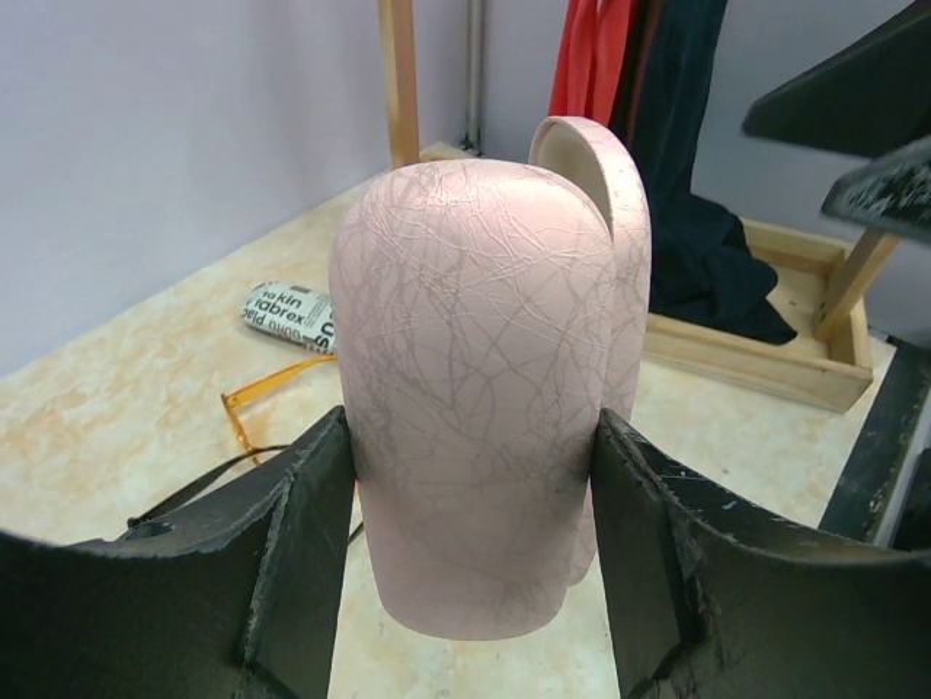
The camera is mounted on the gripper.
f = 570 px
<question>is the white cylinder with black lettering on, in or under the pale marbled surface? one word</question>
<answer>on</answer>
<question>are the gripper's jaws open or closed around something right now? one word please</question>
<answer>closed</answer>
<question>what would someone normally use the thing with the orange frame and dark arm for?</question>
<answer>it looks like a pair of glasses, which are worn over the eyes to see better or protect them.</answer>
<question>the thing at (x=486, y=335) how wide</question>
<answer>71 mm</answer>
